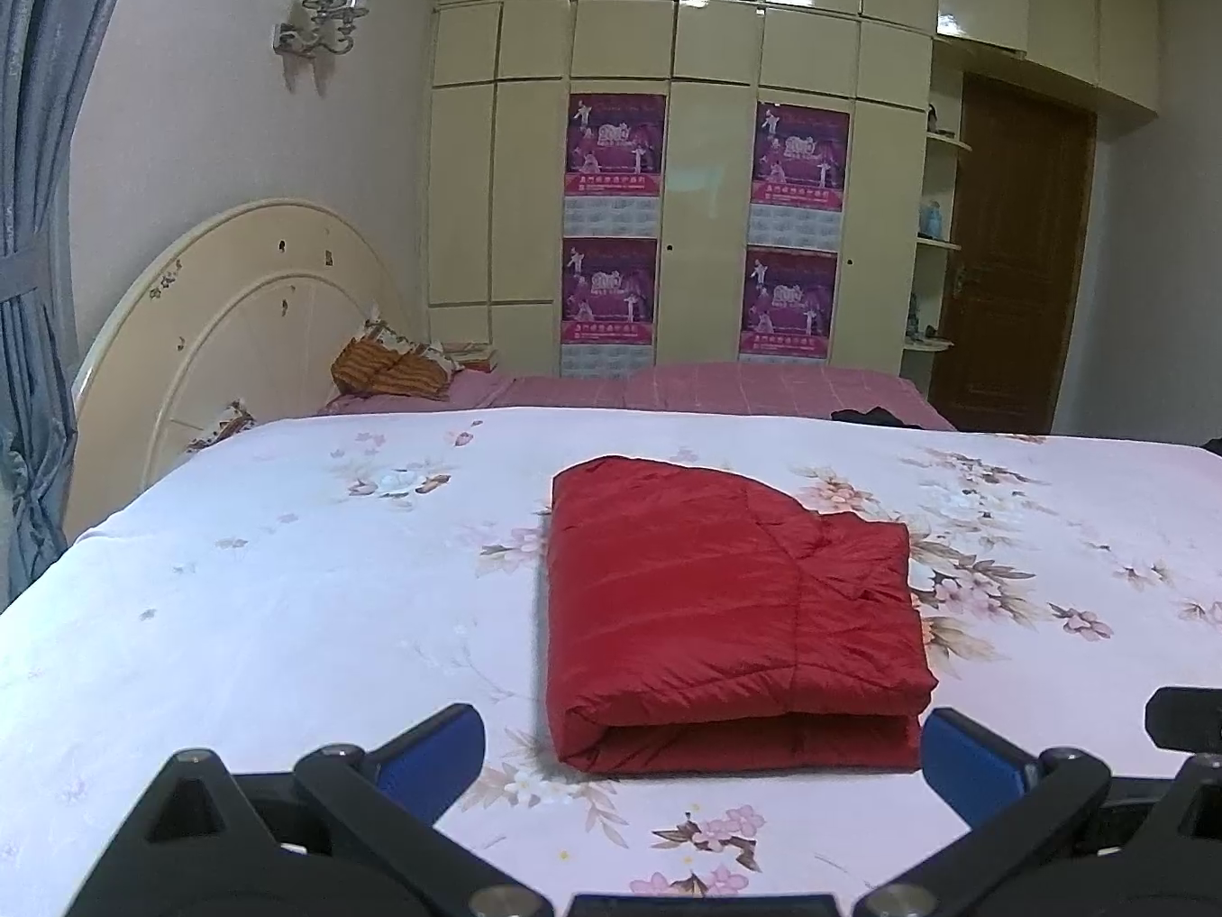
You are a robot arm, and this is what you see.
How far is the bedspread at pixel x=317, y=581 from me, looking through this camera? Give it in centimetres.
Approximately 48.7 centimetres
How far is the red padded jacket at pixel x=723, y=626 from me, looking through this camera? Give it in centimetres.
Approximately 36.3 centimetres
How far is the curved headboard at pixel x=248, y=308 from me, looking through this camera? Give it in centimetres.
Approximately 122.7 centimetres
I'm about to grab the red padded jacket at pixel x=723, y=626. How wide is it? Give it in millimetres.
Approximately 224 millimetres
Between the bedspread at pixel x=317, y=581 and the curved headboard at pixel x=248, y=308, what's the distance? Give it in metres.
Approximately 1.207 metres
